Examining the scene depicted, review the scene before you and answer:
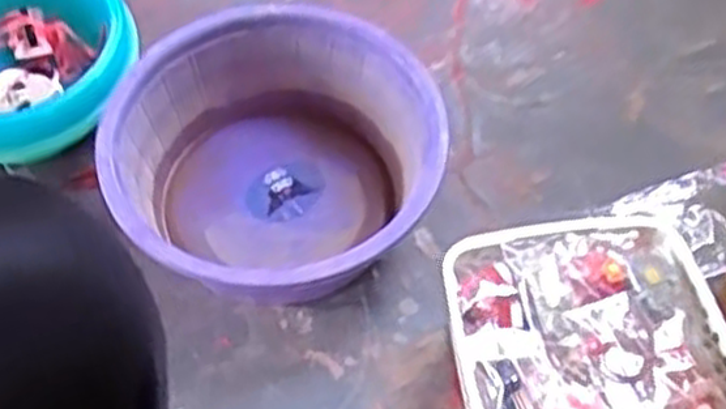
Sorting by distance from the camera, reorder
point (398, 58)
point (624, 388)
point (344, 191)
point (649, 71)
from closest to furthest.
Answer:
point (624, 388) → point (398, 58) → point (344, 191) → point (649, 71)

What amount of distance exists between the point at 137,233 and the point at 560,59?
492mm

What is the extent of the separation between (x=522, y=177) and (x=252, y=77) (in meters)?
0.275

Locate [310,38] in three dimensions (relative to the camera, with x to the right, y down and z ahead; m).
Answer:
(-0.050, -0.154, 0.892)

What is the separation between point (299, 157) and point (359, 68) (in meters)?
0.101

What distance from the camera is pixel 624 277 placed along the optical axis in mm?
739

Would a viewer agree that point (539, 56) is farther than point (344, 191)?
Yes

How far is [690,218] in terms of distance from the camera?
2.917 feet

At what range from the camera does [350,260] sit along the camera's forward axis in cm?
73.8

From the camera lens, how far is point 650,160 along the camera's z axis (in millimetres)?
928

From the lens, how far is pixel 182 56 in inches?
34.34

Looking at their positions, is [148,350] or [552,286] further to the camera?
[552,286]

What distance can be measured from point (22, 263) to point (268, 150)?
1.965 feet

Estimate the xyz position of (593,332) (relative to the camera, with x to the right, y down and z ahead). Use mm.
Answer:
(170, 95, 716)

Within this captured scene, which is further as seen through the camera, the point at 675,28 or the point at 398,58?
the point at 675,28

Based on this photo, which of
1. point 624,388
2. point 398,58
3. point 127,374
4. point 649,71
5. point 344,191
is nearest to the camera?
point 127,374

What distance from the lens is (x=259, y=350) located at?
81.0 centimetres

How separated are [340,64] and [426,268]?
0.685ft

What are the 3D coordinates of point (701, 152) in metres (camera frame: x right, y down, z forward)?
(0.317, -0.048, 0.932)

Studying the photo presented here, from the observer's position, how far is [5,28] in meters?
0.947

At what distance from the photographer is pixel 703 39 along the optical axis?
1.023 meters

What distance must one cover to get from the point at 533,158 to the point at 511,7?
192mm

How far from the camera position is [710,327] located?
29.14 inches
